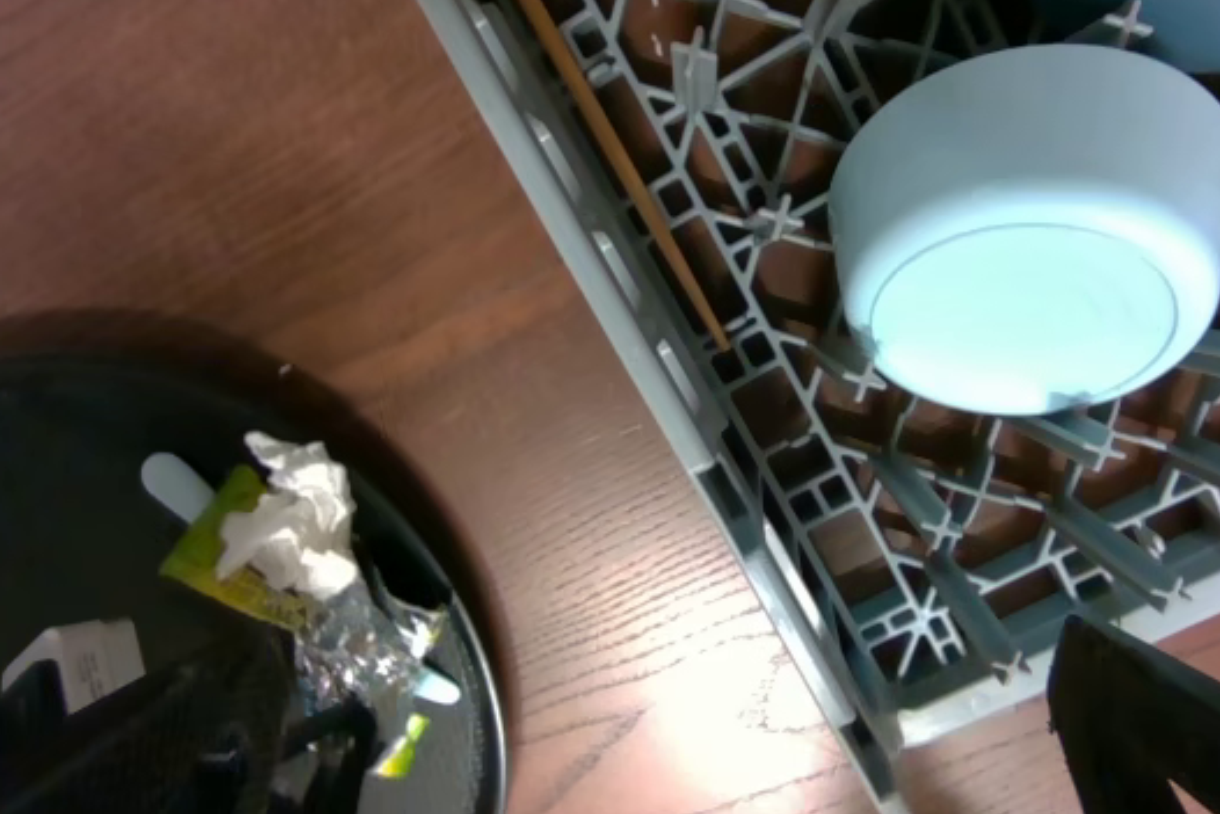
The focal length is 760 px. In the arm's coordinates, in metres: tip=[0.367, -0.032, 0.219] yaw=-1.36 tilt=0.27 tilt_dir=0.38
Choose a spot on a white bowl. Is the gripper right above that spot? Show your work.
White bowl: at (1037, 182)
Going straight down, the gripper lands at: (691, 455)
Error right in the image ≈ 0.086 m
Error up in the image ≈ 0.076 m
Image right, in the arm's axes = (cos(yaw), sin(yaw)) = (cos(-1.36), sin(-1.36)) = (0.209, -0.978)
Image up, in the arm's axes = (-sin(yaw), cos(yaw)) = (0.978, 0.209)
Move = error right × image right + error up × image up = 0.086 × (0.209, -0.978) + 0.076 × (0.978, 0.209) = (0.092, -0.068) m
Target = tip + move = (0.367, -0.032) + (0.092, -0.068) = (0.459, -0.100) m
Distance to move = √(0.092² + (-0.068)²) = 0.114 m
Lined up (within 0.02 m)? 0.114 ≥ 0.02, so no
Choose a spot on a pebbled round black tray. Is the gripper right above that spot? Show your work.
Pebbled round black tray: at (54, 534)
Going straight down, the gripper lands at: (691, 455)
Error right in the image ≈ -0.298 m
Error up in the image ≈ -0.064 m
Image right, in the arm's axes = (cos(yaw), sin(yaw)) = (cos(-1.36), sin(-1.36)) = (0.209, -0.978)
Image up, in the arm's axes = (-sin(yaw), cos(yaw)) = (0.978, 0.209)
Move = error right × image right + error up × image up = -0.298 × (0.209, -0.978) + (-0.064) × (0.978, 0.209) = (-0.125, 0.278) m
Target = tip + move = (0.367, -0.032) + (-0.125, 0.278) = (0.242, 0.246) m
Distance to move = √((-0.125)² + 0.278²) = 0.305 m
Lined up (within 0.02 m)? 0.305 ≥ 0.02, so no
